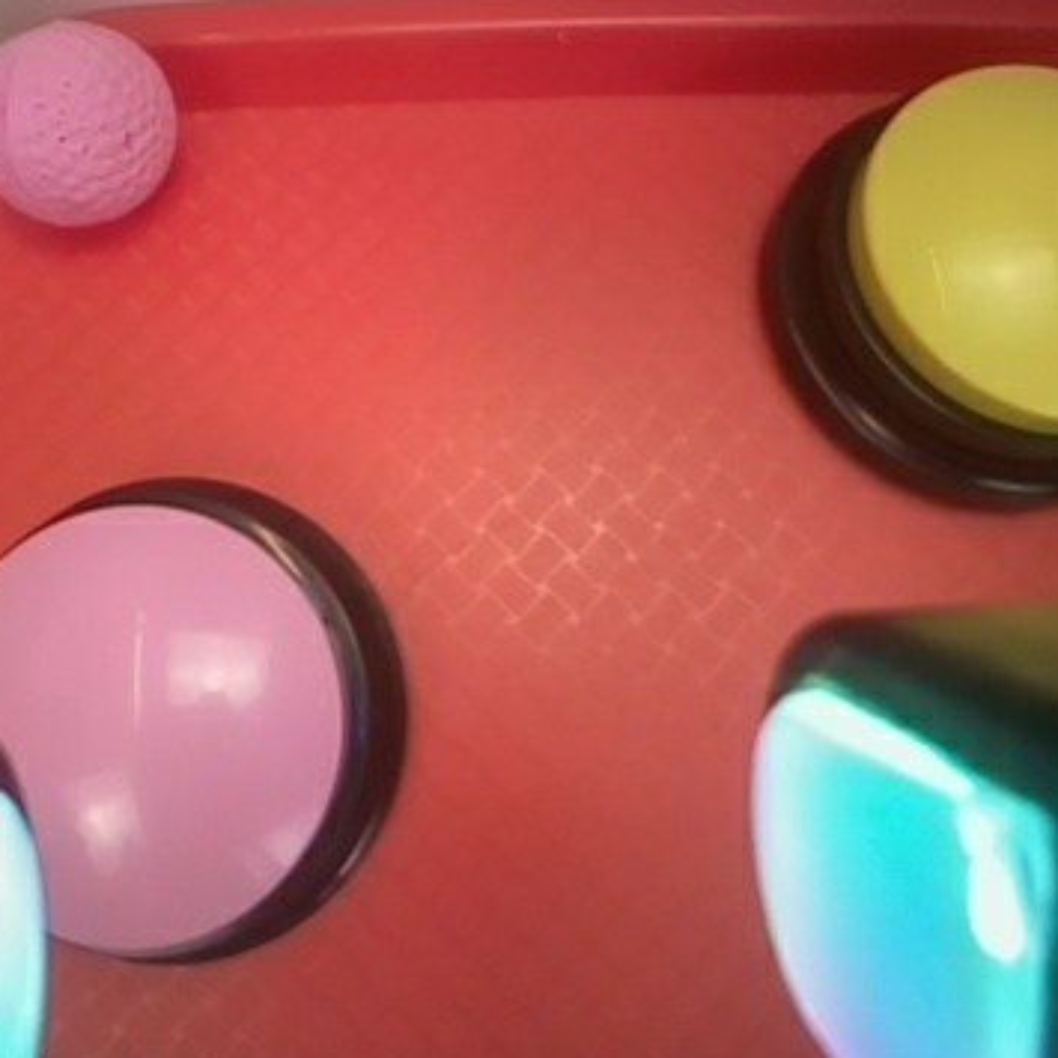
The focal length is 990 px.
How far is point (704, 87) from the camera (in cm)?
21.2
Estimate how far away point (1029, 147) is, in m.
0.171
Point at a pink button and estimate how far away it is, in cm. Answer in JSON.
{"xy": [153, 666], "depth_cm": 15.5}
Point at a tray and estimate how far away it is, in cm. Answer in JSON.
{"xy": [427, 299], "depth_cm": 20.5}
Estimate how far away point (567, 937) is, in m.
0.175
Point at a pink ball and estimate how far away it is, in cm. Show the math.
Location: (70, 108)
Edges: (71, 22), (71, 225)
Size in pixels = 225 - 22 = 203 px
Actual size ~ 3.8 cm
Distance from the camera = focal length * actual size / size in pixels = 990 * 3.8 / 203 = 18.5 cm
